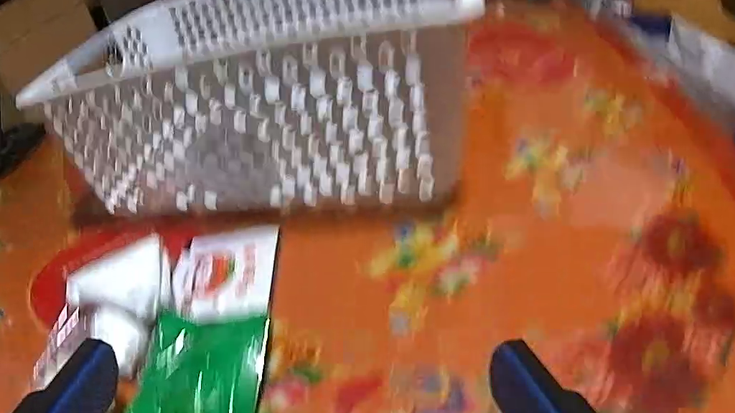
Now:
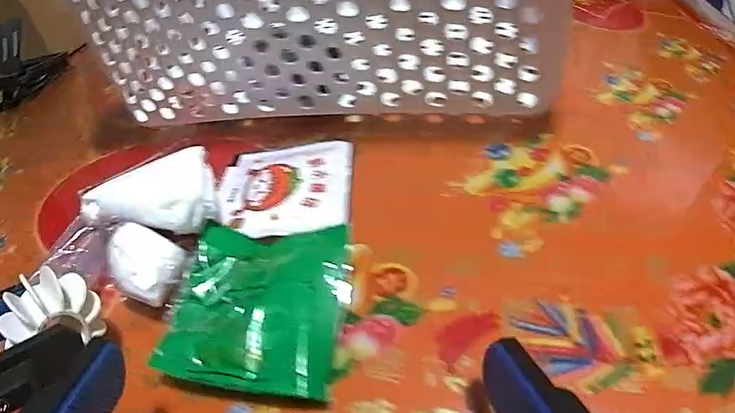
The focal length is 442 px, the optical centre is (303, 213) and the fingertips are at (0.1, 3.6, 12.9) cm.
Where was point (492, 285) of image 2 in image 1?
[383, 352]
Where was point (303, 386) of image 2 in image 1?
out of view
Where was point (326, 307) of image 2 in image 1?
[250, 375]
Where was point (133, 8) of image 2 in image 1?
[95, 118]
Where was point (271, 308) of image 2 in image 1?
[211, 374]
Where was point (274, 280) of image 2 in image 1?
[212, 355]
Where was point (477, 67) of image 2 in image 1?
[381, 165]
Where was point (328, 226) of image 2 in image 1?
[254, 309]
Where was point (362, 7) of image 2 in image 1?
[281, 122]
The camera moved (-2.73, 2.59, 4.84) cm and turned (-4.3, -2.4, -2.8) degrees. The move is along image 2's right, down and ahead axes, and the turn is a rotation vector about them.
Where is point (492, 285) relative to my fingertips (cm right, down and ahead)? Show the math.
Match in image 1: (383, 352)
Lens distortion: too large to triangulate
Depth by eye ≈ 15.0 cm
Right of the camera ≈ 6.9 cm
Down from the camera ≈ 2.6 cm
Offset = (right, down, depth) - fingertips = (6.9, 2.6, 15.0) - (0.1, 3.6, 12.9) = (6.8, -1.0, 2.1) cm
Between the fingers? no
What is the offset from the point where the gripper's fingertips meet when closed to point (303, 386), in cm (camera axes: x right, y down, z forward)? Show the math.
Match in image 1: out of view, so can't triangulate
Depth by eye ≈ 13.0 cm
Right of the camera ≈ 0.0 cm
Down from the camera ≈ 5.4 cm
Offset = (right, down, depth) - fingertips = (0.0, 5.4, 13.0) - (0.1, 3.6, 12.9) = (-0.1, 1.8, 0.1) cm
Between the fingers? maybe
